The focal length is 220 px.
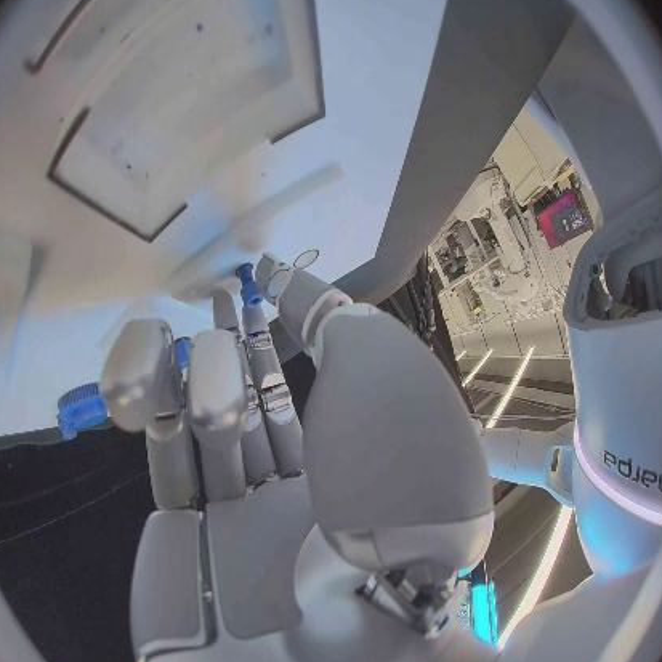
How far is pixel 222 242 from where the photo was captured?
9.7 cm

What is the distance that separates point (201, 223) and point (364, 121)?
82 mm

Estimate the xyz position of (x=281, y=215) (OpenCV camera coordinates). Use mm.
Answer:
(-26, -49, 106)

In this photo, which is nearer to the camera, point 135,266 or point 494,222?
point 135,266

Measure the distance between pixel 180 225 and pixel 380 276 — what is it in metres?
0.334

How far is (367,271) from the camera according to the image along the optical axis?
0.301 m

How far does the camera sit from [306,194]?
10.5 centimetres

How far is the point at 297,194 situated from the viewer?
0.330 feet

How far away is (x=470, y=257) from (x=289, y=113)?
3.547 meters

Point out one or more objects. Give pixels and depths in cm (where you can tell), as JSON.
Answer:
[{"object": "board", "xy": [374, 61]}, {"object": "small blue peg", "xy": [246, 282], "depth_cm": 11.9}]

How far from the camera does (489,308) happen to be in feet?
9.771

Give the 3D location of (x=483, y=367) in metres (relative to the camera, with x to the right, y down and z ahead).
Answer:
(2.945, 0.527, 3.557)

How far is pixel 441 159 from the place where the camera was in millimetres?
141

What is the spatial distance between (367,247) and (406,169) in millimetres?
94

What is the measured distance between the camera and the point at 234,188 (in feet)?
0.249

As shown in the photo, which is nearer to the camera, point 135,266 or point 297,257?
point 135,266

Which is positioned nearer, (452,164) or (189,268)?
(189,268)

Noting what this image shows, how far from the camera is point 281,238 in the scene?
0.123 m
